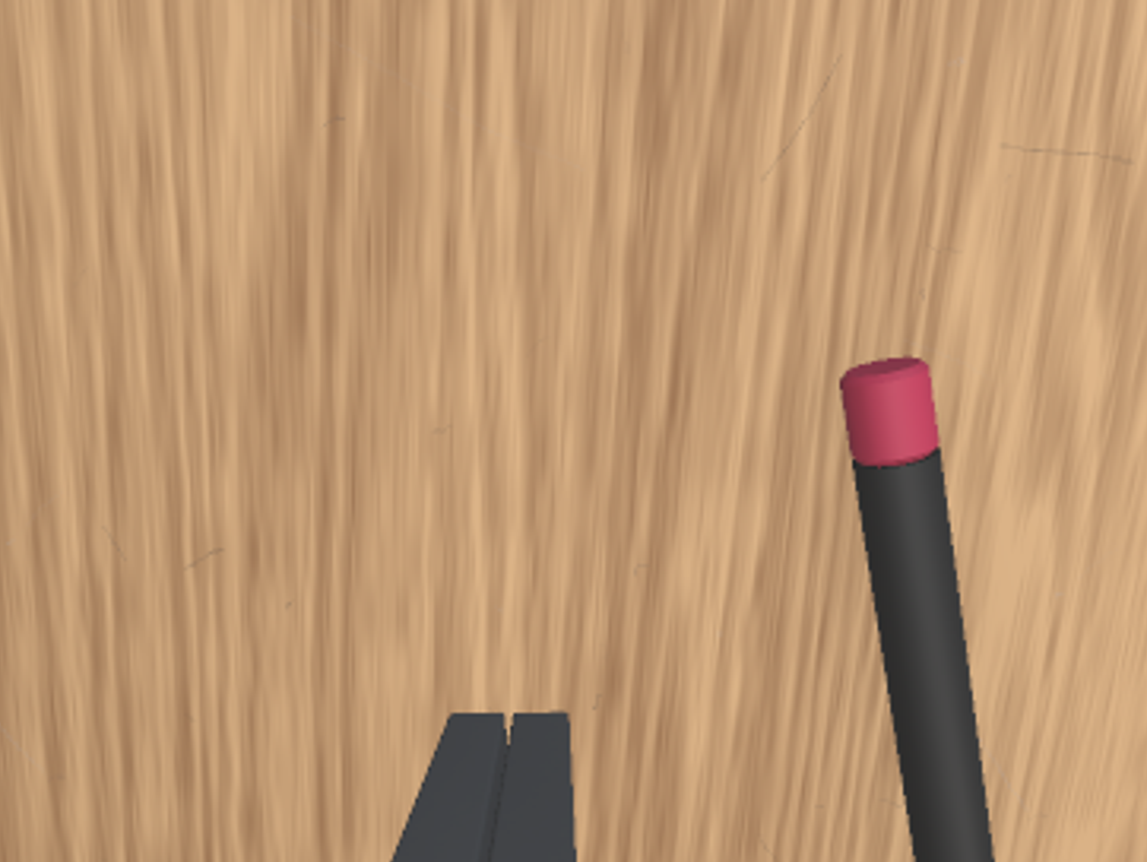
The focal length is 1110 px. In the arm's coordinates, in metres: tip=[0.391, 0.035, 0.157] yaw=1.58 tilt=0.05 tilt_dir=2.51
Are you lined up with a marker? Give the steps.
Marker: pixel (929, 695)
Where the gripper would land: (536, 587)
Error right in the picture: about 0.058 m
Error up in the picture: about -0.014 m
Picture right, in the arm's axes = (cos(yaw), sin(yaw)) = (cos(1.58), sin(1.58)) = (-0.009, 1.000)
Picture up, in the arm's axes = (-sin(yaw), cos(yaw)) = (-1.000, -0.009)
Move = error right * picture right + error up * picture up = 0.058 * (-0.009, 1.000) + (-0.014) * (-1.000, -0.009) = (0.013, 0.058) m
Target = tip + move = (0.391, 0.035) + (0.013, 0.058) = (0.404, 0.093) m
Length of the move = sqrt(0.013^2 + 0.058^2) = 0.059 m
Lined up (within 0.02 m)? 0.059 >= 0.02, so no
